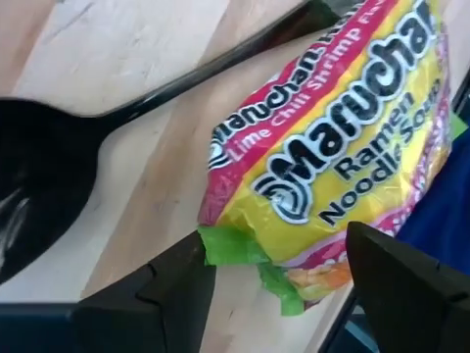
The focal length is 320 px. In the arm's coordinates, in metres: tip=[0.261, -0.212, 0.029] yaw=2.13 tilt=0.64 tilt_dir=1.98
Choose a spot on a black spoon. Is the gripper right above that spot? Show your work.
Black spoon: at (7, 186)
Going straight down, the gripper lands at: (284, 234)
Offset right in the image ≈ -0.070 m
Offset up in the image ≈ 0.029 m
Image right, in the arm's axes = (cos(yaw), sin(yaw)) = (cos(2.13), sin(2.13)) = (-0.531, 0.848)
Image up, in the arm's axes = (-sin(yaw), cos(yaw)) = (-0.848, -0.531)
Move = offset right × image right + offset up × image up = -0.070 × (-0.531, 0.848) + 0.029 × (-0.848, -0.531) = (0.013, -0.075) m
Goal = tip + move = (0.261, -0.212) + (0.013, -0.075) = (0.274, -0.287) m
Distance to move = √(0.013² + (-0.075)²) = 0.076 m
Lined up (within 0.02 m)? 0.076 ≥ 0.02, so no
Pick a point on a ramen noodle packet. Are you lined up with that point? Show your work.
Ramen noodle packet: at (341, 168)
Going straight down, the gripper lands at: (284, 234)
Offset right in the image ≈ 0.015 m
Offset up in the image ≈ 0.025 m
Image right, in the arm's axes = (cos(yaw), sin(yaw)) = (cos(2.13), sin(2.13)) = (-0.531, 0.848)
Image up, in the arm's axes = (-sin(yaw), cos(yaw)) = (-0.848, -0.531)
Move = offset right × image right + offset up × image up = 0.015 × (-0.531, 0.848) + 0.025 × (-0.848, -0.531) = (-0.029, -0.001) m
Goal = tip + move = (0.261, -0.212) + (-0.029, -0.001) = (0.232, -0.213) m
Distance to move = √((-0.029)² + (-0.001)²) = 0.029 m
Lined up (within 0.02 m)? 0.029 ≥ 0.02, so no
